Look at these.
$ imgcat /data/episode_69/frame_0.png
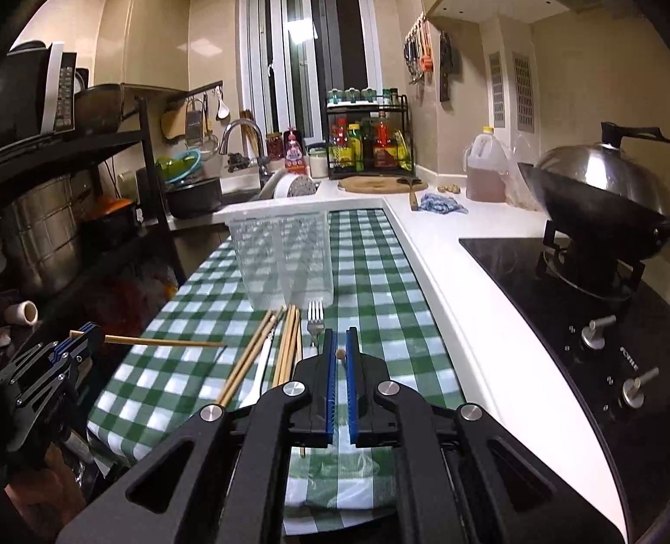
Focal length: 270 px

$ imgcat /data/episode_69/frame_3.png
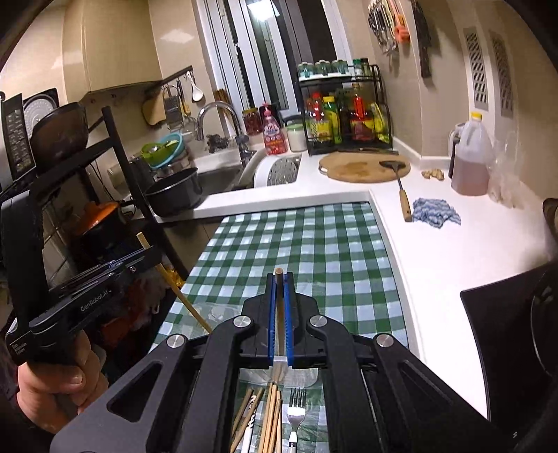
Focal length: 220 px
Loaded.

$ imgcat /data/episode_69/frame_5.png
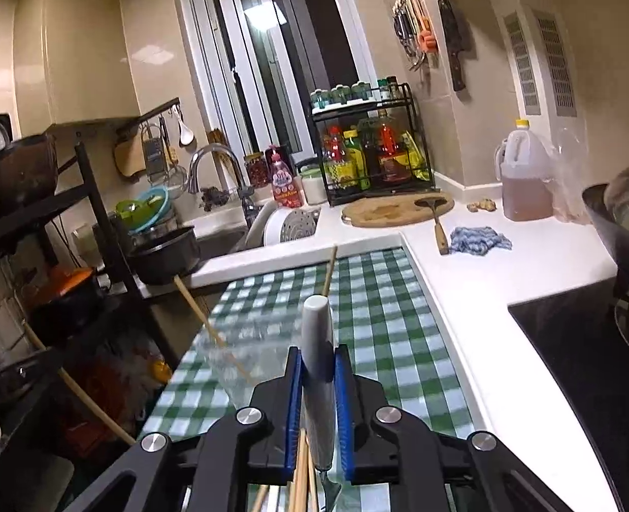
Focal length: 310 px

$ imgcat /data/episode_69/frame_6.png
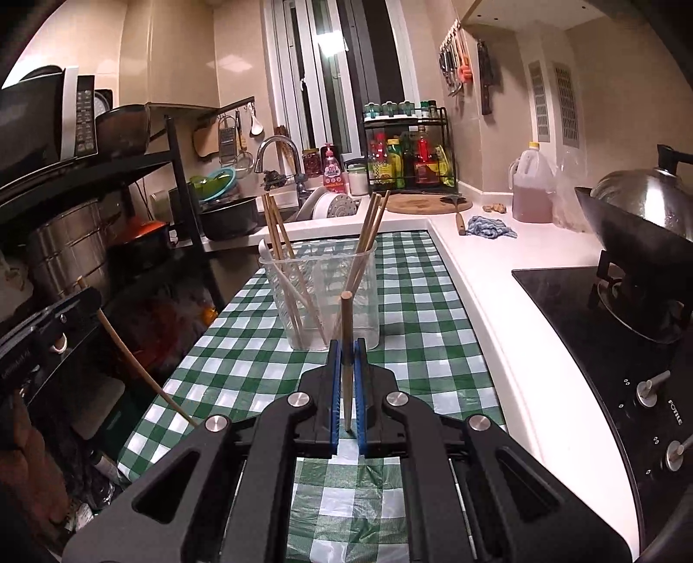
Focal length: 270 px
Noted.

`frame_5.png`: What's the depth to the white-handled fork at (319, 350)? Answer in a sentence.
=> I'd estimate 10.8 cm.
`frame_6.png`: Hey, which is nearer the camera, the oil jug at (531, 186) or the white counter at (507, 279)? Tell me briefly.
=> Looks like the white counter.
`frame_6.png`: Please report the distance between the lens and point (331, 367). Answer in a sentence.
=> Point (331, 367) sits about 10.1 cm away.
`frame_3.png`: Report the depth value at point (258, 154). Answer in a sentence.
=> Point (258, 154) sits about 87.0 cm away.
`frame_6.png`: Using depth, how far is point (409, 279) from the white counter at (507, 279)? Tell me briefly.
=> Around 21.5 cm.
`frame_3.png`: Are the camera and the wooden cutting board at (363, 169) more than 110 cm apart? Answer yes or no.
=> no
